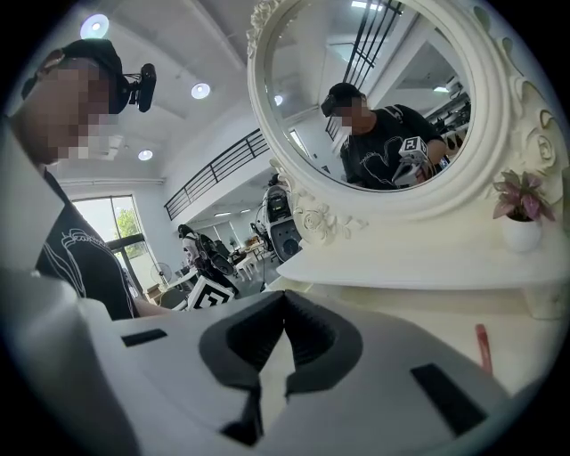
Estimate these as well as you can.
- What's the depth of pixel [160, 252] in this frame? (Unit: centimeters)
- 374.1 cm
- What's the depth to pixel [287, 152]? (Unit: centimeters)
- 33.5 cm
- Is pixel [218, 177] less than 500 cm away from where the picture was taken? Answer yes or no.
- yes
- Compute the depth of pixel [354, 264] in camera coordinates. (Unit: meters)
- 0.254 m
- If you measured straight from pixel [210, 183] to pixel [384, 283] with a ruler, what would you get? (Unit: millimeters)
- 4769 mm
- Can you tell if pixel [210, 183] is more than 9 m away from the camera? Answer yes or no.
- no
